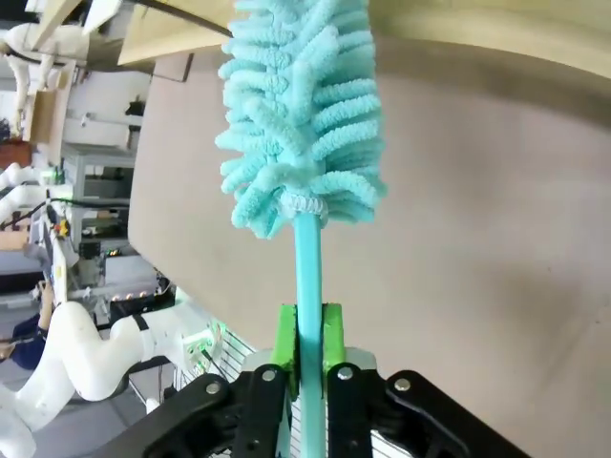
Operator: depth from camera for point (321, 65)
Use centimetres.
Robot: 12.6 centimetres
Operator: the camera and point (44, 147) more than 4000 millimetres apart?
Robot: no
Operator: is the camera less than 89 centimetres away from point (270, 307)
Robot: yes
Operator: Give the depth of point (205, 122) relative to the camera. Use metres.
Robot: 0.613 metres
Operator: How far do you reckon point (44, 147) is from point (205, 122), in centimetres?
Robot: 196.5 centimetres
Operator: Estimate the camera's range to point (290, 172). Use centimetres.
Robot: 12.8 centimetres
